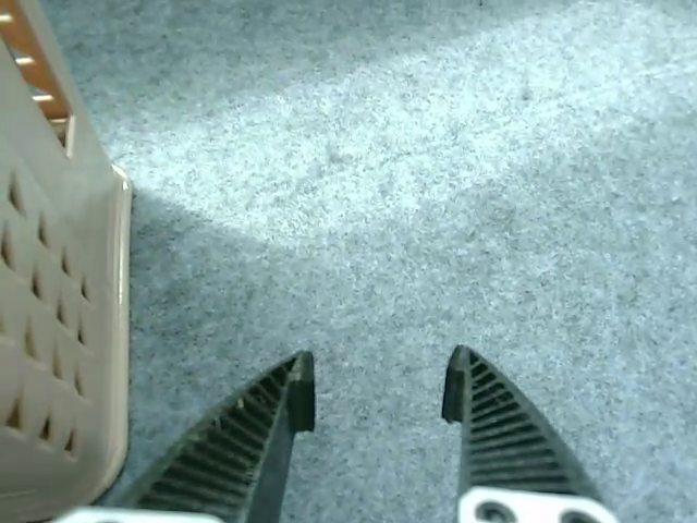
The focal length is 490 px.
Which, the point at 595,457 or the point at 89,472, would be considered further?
the point at 595,457

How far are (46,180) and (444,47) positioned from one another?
0.700 feet

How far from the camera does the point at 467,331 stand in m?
0.195

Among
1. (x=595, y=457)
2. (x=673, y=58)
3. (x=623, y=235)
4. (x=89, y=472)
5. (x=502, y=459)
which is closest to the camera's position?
(x=502, y=459)

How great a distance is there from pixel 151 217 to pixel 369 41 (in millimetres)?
151

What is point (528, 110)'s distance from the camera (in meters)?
0.255

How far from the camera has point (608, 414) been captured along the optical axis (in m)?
0.185

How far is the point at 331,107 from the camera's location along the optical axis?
9.54 inches

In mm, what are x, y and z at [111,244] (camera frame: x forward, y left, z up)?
(192, 95, 7)

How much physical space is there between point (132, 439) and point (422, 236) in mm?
134

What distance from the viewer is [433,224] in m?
0.216

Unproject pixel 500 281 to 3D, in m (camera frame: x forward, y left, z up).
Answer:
(0.207, -0.061, -0.008)

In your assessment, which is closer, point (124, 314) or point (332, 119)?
point (124, 314)

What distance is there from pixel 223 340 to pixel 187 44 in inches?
6.39

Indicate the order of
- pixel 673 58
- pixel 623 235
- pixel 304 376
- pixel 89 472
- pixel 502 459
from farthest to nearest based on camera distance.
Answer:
pixel 673 58 → pixel 623 235 → pixel 89 472 → pixel 304 376 → pixel 502 459

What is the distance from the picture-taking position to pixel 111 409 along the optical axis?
16.6 cm

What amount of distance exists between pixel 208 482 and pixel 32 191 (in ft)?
0.301

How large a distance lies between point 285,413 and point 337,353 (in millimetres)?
74

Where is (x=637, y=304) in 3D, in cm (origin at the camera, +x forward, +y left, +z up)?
(20.9, -11.9, -1.7)

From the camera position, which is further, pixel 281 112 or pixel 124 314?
pixel 281 112

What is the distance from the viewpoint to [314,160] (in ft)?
0.742

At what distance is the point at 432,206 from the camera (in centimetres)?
22.1

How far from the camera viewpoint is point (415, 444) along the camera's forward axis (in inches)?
6.79
